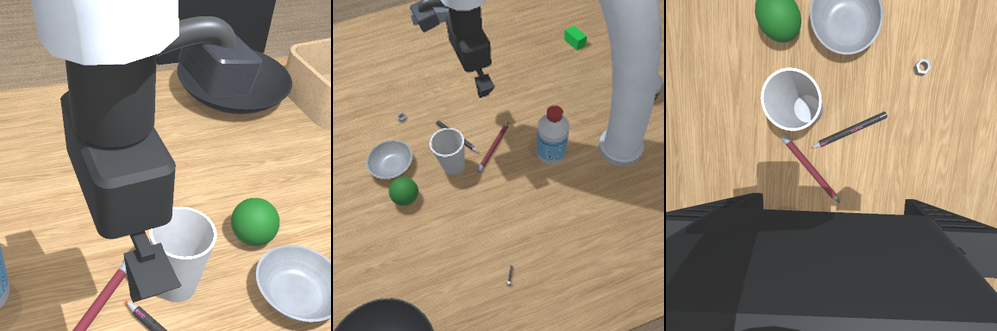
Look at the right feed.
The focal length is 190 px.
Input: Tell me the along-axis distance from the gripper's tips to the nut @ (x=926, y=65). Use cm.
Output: I'd say 18.1 centimetres.
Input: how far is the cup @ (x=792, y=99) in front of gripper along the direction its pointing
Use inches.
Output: Something like 6.4 inches.
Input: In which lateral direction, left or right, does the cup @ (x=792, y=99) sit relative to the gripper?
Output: Hmm, left.
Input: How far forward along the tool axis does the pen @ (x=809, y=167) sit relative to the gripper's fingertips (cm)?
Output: The pen @ (x=809, y=167) is 16.8 centimetres ahead.
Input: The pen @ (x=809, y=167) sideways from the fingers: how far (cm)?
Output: 5.4 centimetres left, approximately.
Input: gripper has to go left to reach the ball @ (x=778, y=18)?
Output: Yes.
